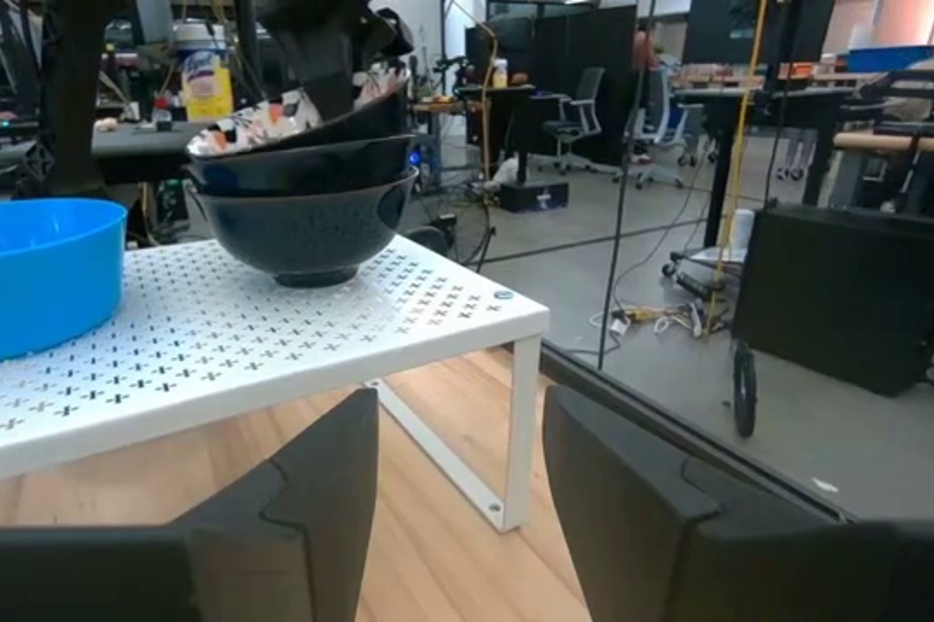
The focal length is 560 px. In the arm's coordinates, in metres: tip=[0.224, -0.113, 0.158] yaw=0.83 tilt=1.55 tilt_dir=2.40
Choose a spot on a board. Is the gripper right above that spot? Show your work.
Board: at (296, 353)
Spot straight below the gripper: (462, 574)
Error right in the image ~ -0.059 m
Error up in the image ~ 0.113 m
Image right, in the arm's axes = (cos(yaw), sin(yaw)) = (cos(0.83), sin(0.83)) = (0.675, 0.738)
Image up, in the arm's axes = (-sin(yaw), cos(yaw)) = (-0.738, 0.675)
Move = error right * image right + error up * image up = -0.059 * (0.675, 0.738) + 0.113 * (-0.738, 0.675) = (-0.123, 0.033) m
New position = tip + move = (0.224, -0.113) + (-0.123, 0.033) = (0.101, -0.080) m
Distance to move = sqrt((-0.123)**2 + 0.033**2) = 0.127 m
Lined up (within 0.02 m)? 0.127 >= 0.02, so no
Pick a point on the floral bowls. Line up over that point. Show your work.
Floral bowls: at (293, 173)
Spot straight below the gripper: (462, 574)
Error right in the image ~ -0.063 m
Error up in the image ~ 0.156 m
Image right, in the arm's axes = (cos(yaw), sin(yaw)) = (cos(0.83), sin(0.83)) = (0.675, 0.738)
Image up, in the arm's axes = (-sin(yaw), cos(yaw)) = (-0.738, 0.675)
Move = error right * image right + error up * image up = -0.063 * (0.675, 0.738) + 0.156 * (-0.738, 0.675) = (-0.158, 0.059) m
New position = tip + move = (0.224, -0.113) + (-0.158, 0.059) = (0.066, -0.054) m
Distance to move = sqrt((-0.158)**2 + 0.059**2) = 0.169 m
Lined up to begin with (within 0.02 m)? 0.169 >= 0.02, so no
